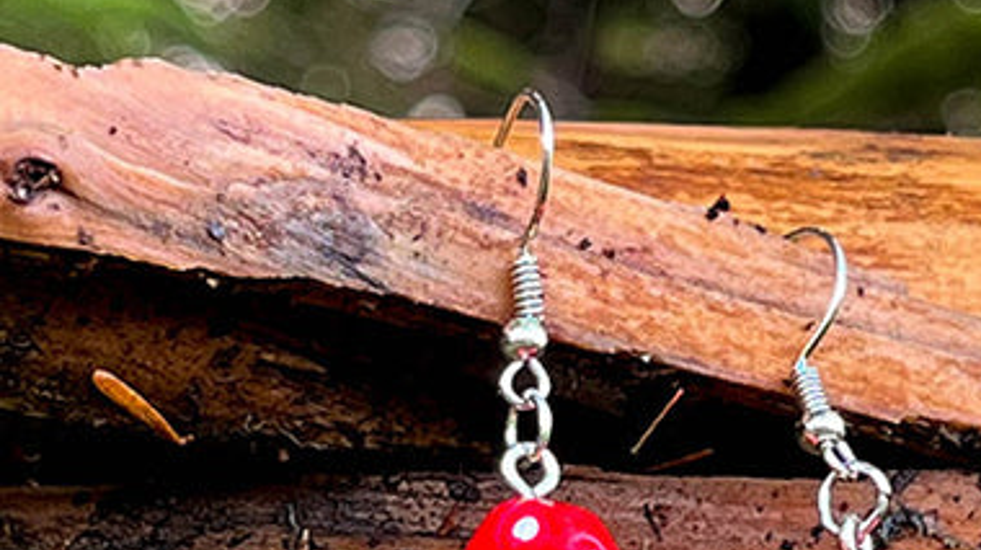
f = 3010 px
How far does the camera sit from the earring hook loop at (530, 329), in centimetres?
approximately 22.2 centimetres
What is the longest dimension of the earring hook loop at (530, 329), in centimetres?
approximately 3.0 centimetres
